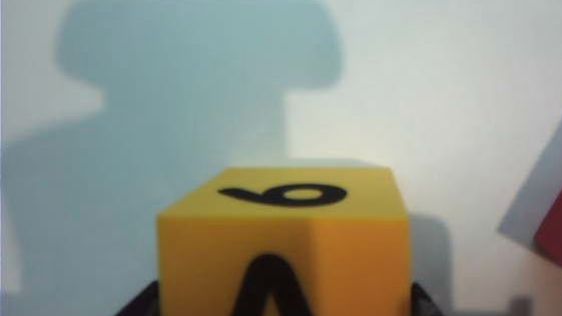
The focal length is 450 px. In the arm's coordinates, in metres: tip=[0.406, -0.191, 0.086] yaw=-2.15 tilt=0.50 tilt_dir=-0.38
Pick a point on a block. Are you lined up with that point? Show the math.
Block: at (284, 262)
Going straight down, the gripper lands at: (284, 300)
Error right in the picture ≈ 0.001 m
Error up in the picture ≈ 0.010 m
Picture right, in the arm's axes = (cos(yaw), sin(yaw)) = (cos(-2.15), sin(-2.15)) = (-0.547, -0.837)
Picture up, in the arm's axes = (-sin(yaw), cos(yaw)) = (0.837, -0.547)
Move = error right × picture right + error up × picture up = 0.001 × (-0.547, -0.837) + 0.010 × (0.837, -0.547) = (0.008, -0.006) m
Target = tip + move = (0.406, -0.191) + (0.008, -0.006) = (0.414, -0.197) m
Length of the move = √(0.008² + (-0.006)²) = 0.010 m
Lined up (within 0.02 m)? 0.010 < 0.02, so yes
